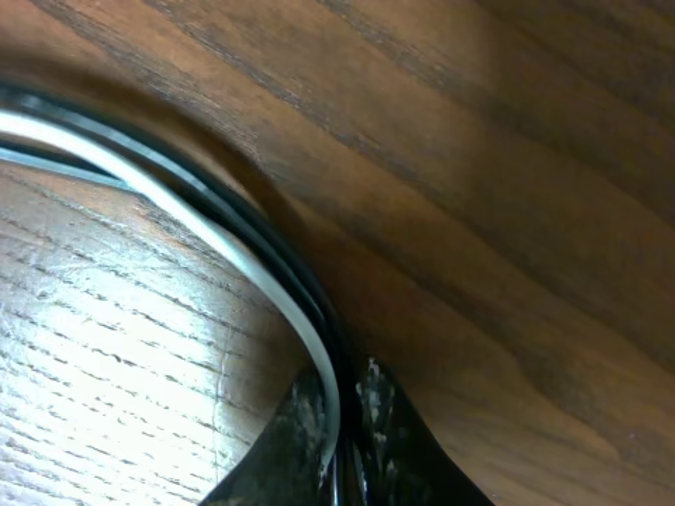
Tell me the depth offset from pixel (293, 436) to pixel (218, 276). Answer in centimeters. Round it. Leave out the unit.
2

